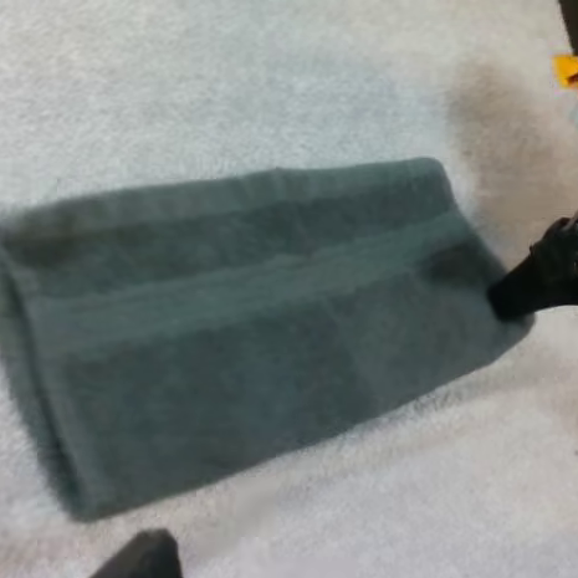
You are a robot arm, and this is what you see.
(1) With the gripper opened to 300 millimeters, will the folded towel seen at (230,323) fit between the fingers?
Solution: Yes.
